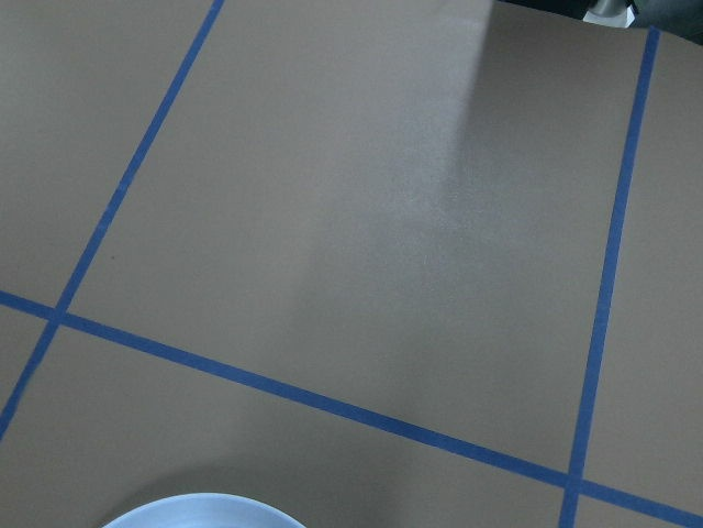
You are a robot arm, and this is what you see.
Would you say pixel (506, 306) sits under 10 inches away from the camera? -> no
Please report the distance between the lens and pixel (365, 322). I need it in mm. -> 391 millimetres
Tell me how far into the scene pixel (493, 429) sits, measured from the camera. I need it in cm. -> 36.5 centimetres
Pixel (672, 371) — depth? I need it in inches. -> 14.8 inches
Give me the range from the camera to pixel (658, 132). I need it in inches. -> 17.2 inches
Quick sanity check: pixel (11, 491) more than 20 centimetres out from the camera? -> yes
